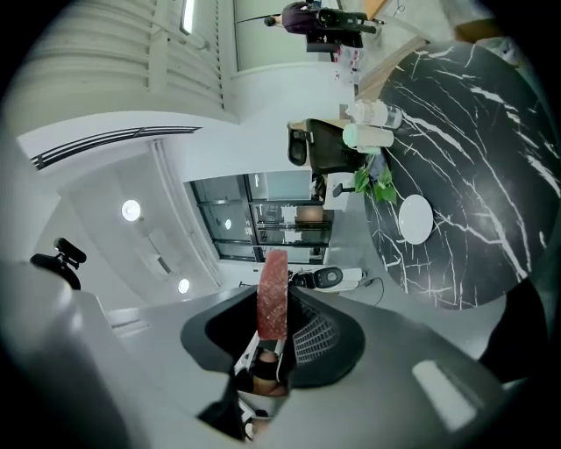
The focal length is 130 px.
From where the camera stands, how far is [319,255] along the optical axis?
184.44 inches

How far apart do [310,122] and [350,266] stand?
2621 millimetres

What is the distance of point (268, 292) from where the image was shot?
0.288 ft

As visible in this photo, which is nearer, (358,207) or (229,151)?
(358,207)

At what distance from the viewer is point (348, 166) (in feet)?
2.955

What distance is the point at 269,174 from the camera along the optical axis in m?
3.314

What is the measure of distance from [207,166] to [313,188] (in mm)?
2736

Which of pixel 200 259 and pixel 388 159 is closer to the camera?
pixel 388 159

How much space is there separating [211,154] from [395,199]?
3.612 metres

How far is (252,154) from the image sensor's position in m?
2.809

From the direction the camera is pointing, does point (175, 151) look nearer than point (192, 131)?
No

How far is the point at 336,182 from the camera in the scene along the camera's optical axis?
7.975 ft

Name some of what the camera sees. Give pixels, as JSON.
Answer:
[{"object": "small white plate", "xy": [415, 217]}, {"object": "round black marble table", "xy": [474, 167]}]

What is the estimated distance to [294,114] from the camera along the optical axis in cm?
224.3

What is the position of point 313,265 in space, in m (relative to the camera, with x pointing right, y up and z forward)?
(1.348, -1.644, 4.887)

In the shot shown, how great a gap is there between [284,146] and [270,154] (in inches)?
14.03

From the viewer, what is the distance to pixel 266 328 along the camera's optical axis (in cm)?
8.2

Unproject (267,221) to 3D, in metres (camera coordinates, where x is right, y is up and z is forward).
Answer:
(-0.330, 0.036, 4.139)
